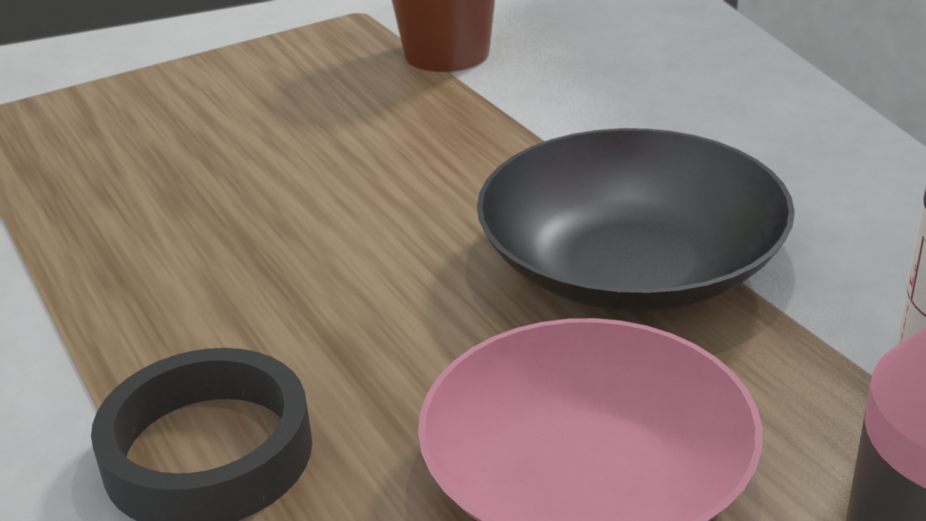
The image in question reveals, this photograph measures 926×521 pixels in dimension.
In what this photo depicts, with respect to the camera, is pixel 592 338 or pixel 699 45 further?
pixel 699 45

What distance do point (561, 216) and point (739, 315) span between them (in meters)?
0.12

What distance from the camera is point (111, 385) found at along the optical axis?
603 millimetres

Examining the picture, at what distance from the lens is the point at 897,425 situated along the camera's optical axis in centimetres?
39.2

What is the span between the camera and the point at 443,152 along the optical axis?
78.5 cm

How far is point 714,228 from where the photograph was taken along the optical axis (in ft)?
2.23

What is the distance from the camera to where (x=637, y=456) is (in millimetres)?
537

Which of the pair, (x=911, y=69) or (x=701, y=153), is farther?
(x=911, y=69)

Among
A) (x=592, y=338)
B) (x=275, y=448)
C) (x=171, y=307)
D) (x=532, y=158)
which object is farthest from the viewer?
(x=532, y=158)

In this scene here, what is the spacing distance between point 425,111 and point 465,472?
36.7 centimetres

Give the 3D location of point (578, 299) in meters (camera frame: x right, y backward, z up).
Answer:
(0.057, -0.602, -0.020)

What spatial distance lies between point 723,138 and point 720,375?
0.921ft

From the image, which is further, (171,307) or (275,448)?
(171,307)

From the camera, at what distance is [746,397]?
0.52m

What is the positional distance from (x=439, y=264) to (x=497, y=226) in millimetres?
42

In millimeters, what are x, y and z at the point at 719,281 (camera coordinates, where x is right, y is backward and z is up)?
(123, -584, -10)

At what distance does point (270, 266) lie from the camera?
2.244 feet

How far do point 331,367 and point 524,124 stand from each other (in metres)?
0.27

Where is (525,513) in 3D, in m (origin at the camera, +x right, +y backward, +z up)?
(0.026, -0.512, -0.106)

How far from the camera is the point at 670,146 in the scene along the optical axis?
71.0cm

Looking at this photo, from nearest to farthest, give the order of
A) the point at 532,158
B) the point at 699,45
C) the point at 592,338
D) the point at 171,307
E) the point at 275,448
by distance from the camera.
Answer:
1. the point at 275,448
2. the point at 592,338
3. the point at 171,307
4. the point at 532,158
5. the point at 699,45

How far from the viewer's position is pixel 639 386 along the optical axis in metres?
0.56

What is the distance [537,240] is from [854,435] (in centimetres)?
20.8
